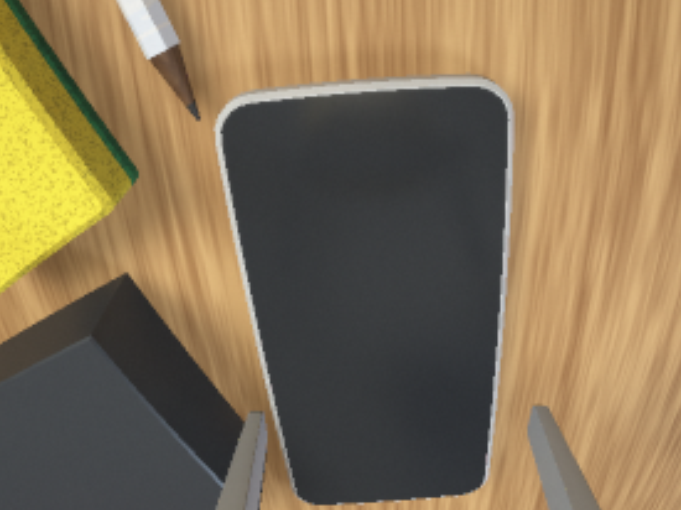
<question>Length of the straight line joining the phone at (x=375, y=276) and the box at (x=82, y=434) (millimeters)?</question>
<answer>102 millimeters</answer>
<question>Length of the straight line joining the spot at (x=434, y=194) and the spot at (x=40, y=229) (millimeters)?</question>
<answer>104 millimeters</answer>
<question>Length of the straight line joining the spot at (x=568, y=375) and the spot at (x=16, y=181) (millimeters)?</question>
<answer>185 millimeters</answer>
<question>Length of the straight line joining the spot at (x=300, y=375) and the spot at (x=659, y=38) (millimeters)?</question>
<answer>148 millimeters</answer>
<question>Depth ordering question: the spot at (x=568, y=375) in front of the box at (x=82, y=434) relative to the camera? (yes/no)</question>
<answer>No</answer>
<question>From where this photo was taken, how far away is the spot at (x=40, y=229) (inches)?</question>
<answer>5.6 inches</answer>
